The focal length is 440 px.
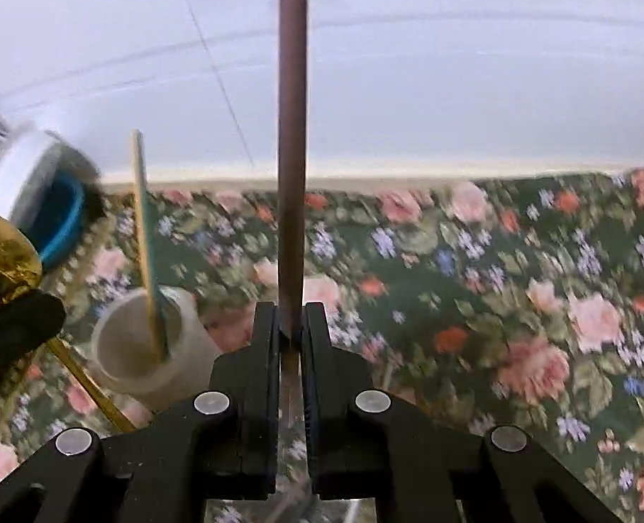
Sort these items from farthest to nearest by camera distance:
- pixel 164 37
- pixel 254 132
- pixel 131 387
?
pixel 254 132 > pixel 164 37 > pixel 131 387

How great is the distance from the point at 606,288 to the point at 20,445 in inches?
23.57

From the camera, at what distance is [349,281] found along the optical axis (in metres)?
0.413

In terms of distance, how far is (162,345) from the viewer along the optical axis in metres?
0.333

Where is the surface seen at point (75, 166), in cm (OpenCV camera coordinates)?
(-34.6, -12.7, 53.7)

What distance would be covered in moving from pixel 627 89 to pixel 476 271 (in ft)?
0.734

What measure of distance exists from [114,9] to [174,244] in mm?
270

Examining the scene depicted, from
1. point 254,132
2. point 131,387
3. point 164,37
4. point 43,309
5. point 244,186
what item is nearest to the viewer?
point 43,309

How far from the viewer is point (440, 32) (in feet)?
1.014

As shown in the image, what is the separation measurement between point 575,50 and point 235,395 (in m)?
0.366

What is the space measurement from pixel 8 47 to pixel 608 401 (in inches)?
28.03

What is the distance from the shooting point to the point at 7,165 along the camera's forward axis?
37.3cm

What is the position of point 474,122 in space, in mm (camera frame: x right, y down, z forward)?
(143, -124, 373)

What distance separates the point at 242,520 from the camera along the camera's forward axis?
0.968 feet

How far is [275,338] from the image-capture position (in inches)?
4.17

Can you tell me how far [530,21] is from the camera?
281 mm

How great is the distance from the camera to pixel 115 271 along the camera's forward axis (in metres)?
0.480

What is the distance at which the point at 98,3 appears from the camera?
0.325m

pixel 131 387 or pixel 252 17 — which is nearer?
pixel 131 387

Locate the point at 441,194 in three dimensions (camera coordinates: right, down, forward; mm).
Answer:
(121, -65, 426)

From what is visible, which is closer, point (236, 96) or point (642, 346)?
point (642, 346)

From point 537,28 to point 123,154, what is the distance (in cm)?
47.8
